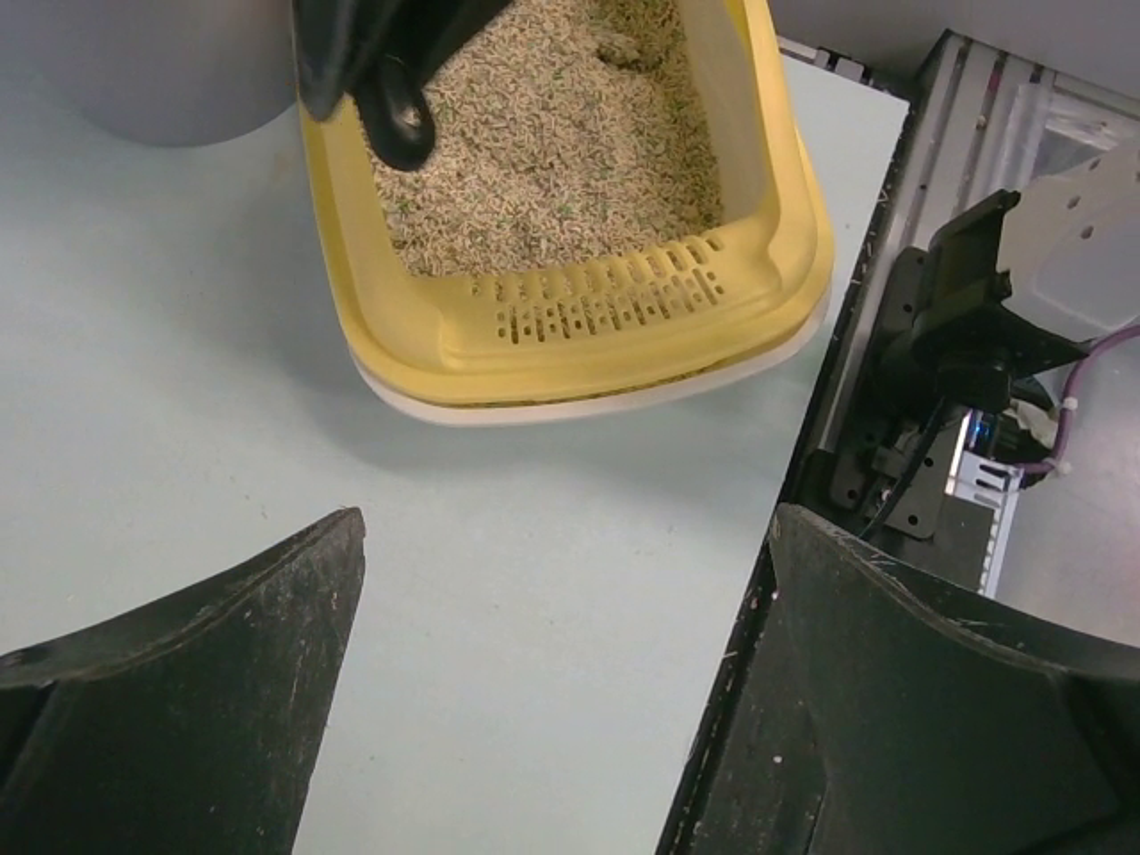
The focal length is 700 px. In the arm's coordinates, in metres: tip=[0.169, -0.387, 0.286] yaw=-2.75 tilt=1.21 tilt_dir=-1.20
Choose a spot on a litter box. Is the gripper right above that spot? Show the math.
Litter box: pixel (667, 321)
Spot straight below the gripper: (548, 614)
Error right in the image ≈ 0.058 m
Error up in the image ≈ 0.137 m
Image right, in the arm's axes = (cos(yaw), sin(yaw)) = (cos(-2.75), sin(-2.75)) = (-0.924, -0.382)
Image up, in the arm's axes = (-sin(yaw), cos(yaw)) = (0.382, -0.924)
Move = error right · image right + error up · image up = 0.058 · (-0.924, -0.382) + 0.137 · (0.382, -0.924) = (-0.001, -0.149) m
Goal = tip + move = (0.169, -0.387) + (-0.001, -0.149) = (0.168, -0.536) m
Length of the move = √((-0.001)² + (-0.149)²) = 0.149 m
Lined up (within 0.02 m)? 0.149 ≥ 0.02, so no
